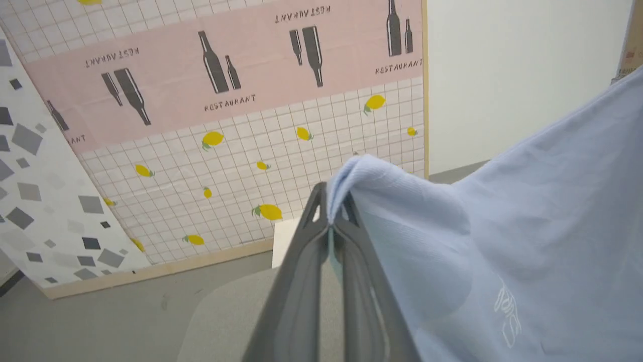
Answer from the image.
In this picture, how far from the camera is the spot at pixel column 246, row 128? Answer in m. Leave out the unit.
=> 0.843
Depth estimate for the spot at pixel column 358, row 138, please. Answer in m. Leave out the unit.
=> 0.919
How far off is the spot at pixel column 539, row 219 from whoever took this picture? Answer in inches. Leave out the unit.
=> 8.4
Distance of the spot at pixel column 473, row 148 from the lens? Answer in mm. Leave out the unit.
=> 1220
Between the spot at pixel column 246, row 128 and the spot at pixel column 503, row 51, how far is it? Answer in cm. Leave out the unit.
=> 113.0
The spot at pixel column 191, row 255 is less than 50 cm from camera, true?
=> Nope
